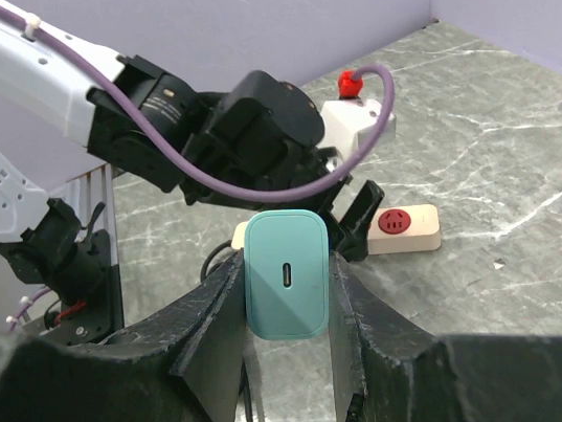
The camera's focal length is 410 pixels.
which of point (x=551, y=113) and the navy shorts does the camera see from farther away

Not in frame.

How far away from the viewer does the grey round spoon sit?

Not in view.

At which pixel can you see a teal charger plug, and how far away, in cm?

(x=286, y=274), 13.3 cm

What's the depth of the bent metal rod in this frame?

Can't see any bent metal rod.

